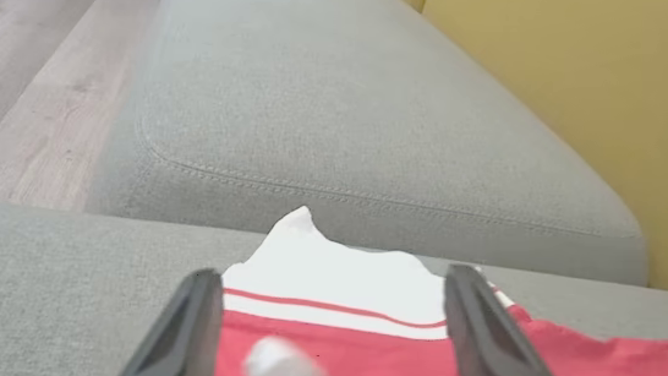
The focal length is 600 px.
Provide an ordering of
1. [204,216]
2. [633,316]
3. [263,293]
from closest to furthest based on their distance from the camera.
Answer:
[263,293]
[633,316]
[204,216]

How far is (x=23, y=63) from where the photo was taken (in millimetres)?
1445

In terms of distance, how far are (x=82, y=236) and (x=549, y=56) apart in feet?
2.712

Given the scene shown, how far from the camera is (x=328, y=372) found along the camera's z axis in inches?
9.74

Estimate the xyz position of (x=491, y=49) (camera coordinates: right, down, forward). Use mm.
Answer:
(297, -261, 1154)

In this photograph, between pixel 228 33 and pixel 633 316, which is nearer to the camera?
pixel 633 316

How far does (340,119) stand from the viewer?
0.591m

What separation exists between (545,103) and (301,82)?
0.463 metres

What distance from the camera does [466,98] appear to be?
773 mm

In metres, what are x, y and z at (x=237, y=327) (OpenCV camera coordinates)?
(-0.042, 0.061, 0.257)

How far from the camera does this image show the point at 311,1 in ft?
3.273

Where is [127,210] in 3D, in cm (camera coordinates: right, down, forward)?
(-17.1, 1.8, 49.5)

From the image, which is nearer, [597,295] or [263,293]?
[263,293]

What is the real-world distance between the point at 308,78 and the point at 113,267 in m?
0.408

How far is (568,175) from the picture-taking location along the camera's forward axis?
65.3cm

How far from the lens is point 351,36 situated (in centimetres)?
85.6

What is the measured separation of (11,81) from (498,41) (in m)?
1.045

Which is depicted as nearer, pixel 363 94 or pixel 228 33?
pixel 363 94

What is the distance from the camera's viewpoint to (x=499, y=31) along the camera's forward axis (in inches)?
44.47

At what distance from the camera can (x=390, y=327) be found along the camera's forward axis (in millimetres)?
280

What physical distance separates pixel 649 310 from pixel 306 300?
251 mm

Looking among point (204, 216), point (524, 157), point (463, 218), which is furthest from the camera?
point (524, 157)

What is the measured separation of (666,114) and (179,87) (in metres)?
0.552
